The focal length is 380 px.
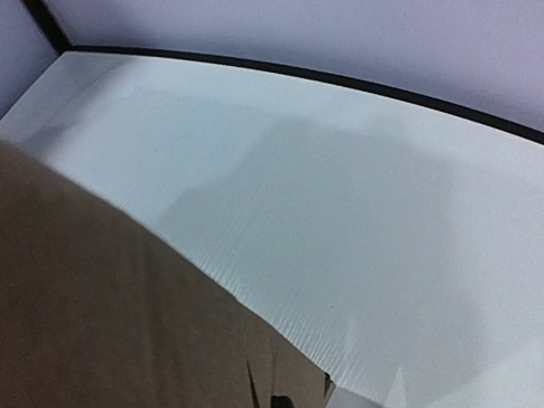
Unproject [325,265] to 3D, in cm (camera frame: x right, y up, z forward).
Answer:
(4.4, -5.1, 31.5)

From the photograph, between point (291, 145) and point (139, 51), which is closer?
point (291, 145)

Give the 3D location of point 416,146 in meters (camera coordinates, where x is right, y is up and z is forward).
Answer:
(0.143, 0.057, 0.359)

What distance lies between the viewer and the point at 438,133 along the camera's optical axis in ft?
1.190

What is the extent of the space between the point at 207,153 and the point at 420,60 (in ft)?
0.840

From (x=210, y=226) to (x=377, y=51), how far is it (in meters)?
0.266

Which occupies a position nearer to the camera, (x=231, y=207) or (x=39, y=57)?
(x=231, y=207)

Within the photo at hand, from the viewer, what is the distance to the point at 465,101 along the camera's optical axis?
0.387 metres

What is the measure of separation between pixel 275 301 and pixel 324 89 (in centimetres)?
25.1

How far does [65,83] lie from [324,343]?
2.009 feet

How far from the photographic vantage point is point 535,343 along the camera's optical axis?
0.237m

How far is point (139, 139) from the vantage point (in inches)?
17.84

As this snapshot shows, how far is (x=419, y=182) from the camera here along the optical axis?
33.7 cm

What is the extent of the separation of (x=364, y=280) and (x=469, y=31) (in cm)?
26.1

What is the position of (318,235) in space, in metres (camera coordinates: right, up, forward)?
(0.040, -0.027, 0.331)

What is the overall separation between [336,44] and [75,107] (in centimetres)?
40.3

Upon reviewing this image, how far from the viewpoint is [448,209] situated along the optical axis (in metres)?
0.316

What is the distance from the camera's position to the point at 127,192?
41.0cm

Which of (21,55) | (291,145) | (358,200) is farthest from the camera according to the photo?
(21,55)

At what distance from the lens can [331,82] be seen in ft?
1.495

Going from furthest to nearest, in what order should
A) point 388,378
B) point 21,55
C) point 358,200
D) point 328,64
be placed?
1. point 21,55
2. point 328,64
3. point 358,200
4. point 388,378

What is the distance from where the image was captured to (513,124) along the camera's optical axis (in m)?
0.365

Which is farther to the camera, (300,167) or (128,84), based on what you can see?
(128,84)
